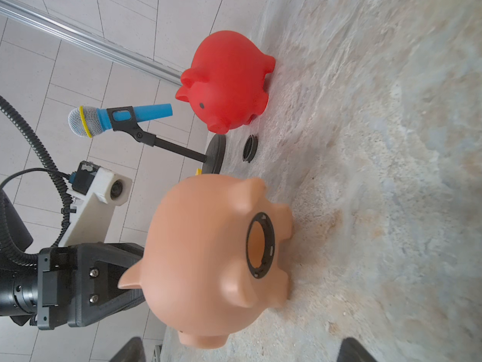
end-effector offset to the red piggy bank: Left 2.5 cm, then up 7.0 cm, then forward 28.8 cm
